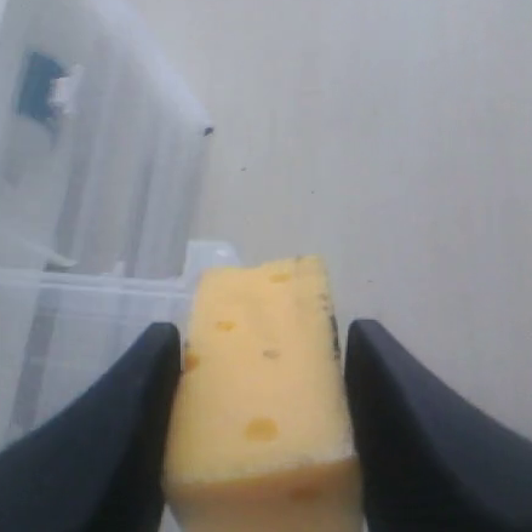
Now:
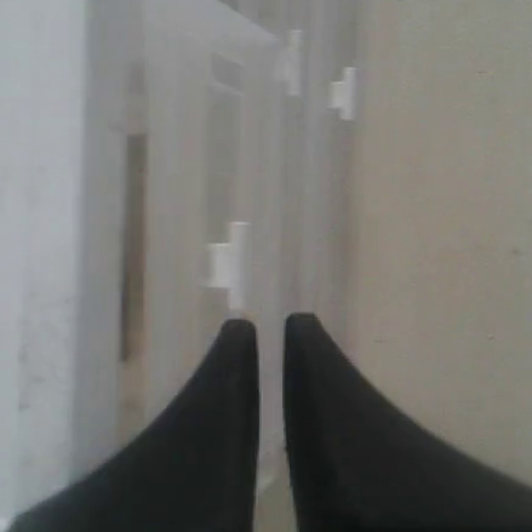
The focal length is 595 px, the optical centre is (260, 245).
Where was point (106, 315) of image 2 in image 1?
out of view
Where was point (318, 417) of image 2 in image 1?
on the gripper
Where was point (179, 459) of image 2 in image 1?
on the gripper
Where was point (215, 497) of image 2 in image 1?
on the gripper
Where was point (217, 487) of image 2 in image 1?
on the gripper
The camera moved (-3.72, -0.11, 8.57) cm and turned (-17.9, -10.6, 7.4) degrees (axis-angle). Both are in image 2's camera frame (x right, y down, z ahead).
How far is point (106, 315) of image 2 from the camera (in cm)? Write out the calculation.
In image 1: out of view, so can't triangulate
Depth by eye ~ 16.3 cm
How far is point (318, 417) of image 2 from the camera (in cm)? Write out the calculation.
In image 1: it moves with the camera, so can't triangulate
Depth by eye ~ 8.6 cm
